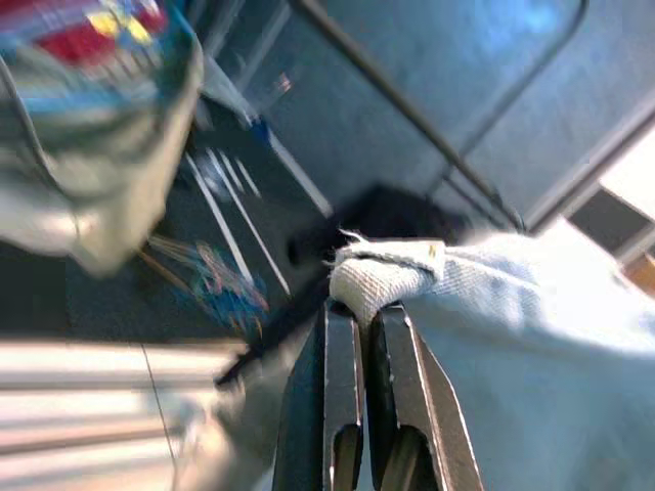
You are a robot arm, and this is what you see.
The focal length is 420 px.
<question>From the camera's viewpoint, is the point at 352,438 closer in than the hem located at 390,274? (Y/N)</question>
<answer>Y.</answer>
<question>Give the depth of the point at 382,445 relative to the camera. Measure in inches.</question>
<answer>2.7 in.</answer>
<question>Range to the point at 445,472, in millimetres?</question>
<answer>64 mm.</answer>
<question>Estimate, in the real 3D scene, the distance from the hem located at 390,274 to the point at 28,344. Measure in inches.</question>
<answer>40.9 in.</answer>
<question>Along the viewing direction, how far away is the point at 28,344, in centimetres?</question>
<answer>87.2 cm.</answer>
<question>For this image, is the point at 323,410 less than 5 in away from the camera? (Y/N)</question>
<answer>Y.</answer>
